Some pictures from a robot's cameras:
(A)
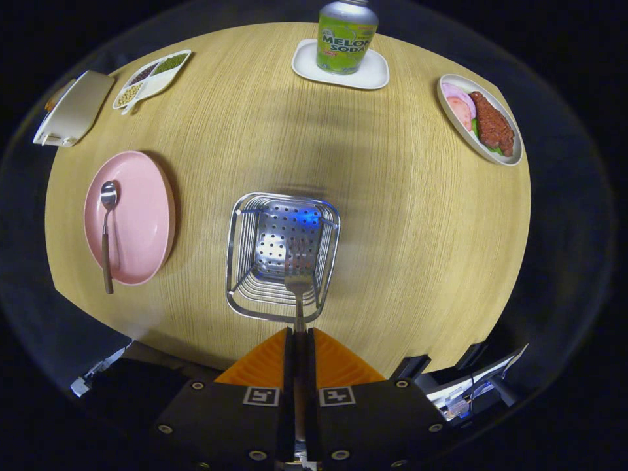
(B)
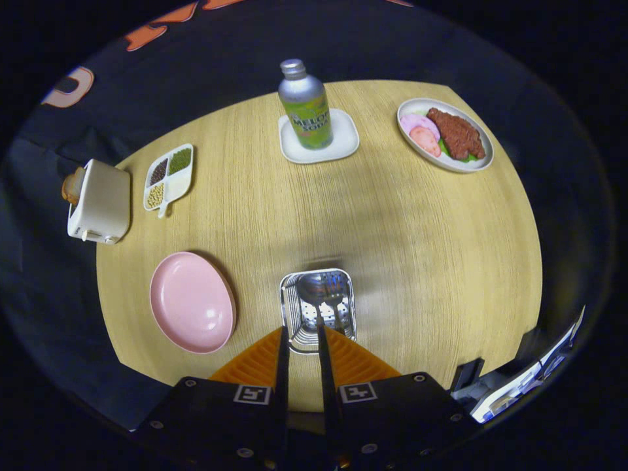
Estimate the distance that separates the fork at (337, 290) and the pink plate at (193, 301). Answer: 26 centimetres
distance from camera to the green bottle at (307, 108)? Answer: 22 centimetres
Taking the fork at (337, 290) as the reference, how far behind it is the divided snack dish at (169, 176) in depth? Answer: 11 centimetres
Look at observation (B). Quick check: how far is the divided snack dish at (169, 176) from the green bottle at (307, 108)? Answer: 35 centimetres
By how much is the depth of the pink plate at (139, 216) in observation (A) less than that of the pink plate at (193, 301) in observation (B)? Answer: 10 centimetres
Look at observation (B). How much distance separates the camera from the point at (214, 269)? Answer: 31 centimetres
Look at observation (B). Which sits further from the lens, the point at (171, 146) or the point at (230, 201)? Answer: the point at (171, 146)
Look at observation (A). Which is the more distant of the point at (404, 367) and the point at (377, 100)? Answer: the point at (404, 367)
